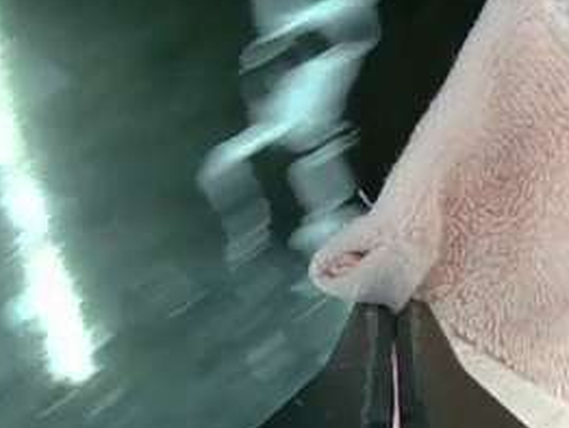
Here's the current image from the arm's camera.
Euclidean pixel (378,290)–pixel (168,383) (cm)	4.9
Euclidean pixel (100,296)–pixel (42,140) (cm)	3.2
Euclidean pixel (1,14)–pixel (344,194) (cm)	6.3
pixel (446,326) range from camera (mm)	156
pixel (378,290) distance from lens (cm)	15.3
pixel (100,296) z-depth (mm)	164
